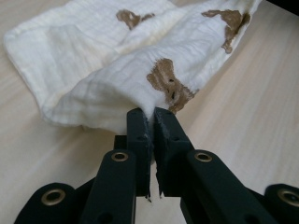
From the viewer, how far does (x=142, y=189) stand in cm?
7.4

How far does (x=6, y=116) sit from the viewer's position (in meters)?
0.157

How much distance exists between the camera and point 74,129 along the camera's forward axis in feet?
0.540

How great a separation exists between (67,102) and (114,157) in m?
0.075

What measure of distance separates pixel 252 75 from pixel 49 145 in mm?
224

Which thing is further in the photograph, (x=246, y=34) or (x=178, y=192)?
(x=246, y=34)

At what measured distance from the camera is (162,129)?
0.086 meters

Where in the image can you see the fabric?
(120,76)

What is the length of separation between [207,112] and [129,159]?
0.484 feet

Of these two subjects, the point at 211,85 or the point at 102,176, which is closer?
the point at 102,176

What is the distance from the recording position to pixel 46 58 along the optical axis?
190mm

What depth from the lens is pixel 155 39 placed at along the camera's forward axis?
0.225 m

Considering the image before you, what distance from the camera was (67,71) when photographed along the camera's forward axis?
0.620 feet

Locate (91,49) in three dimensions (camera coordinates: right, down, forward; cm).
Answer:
(-5.7, -6.1, 19.4)

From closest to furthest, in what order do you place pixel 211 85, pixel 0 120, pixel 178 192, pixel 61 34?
pixel 178 192 → pixel 0 120 → pixel 61 34 → pixel 211 85

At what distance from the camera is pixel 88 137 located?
0.164 metres

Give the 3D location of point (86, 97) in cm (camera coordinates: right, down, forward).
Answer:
(-4.0, -0.9, 12.4)

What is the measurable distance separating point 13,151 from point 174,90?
0.128 metres
